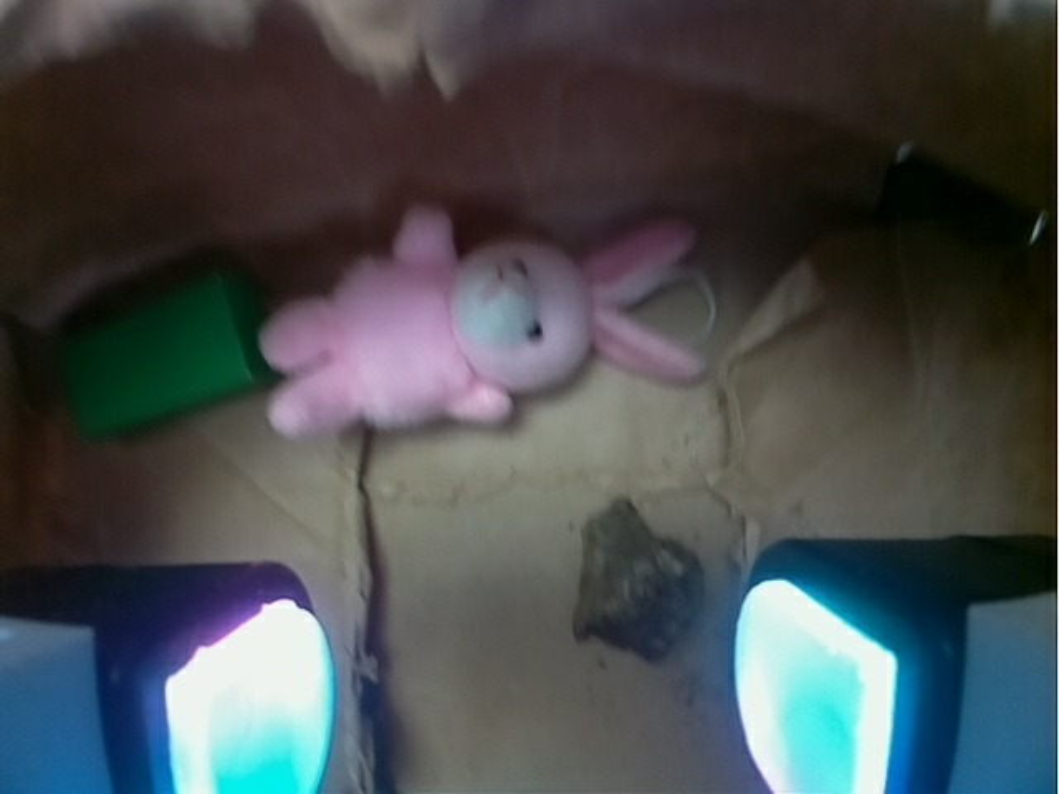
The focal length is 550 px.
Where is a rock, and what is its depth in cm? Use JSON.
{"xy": [641, 596], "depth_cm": 12.7}
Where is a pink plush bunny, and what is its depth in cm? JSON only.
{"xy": [424, 334], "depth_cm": 12.9}
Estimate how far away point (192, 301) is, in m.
0.146
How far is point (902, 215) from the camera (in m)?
0.134
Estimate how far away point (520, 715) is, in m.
0.156
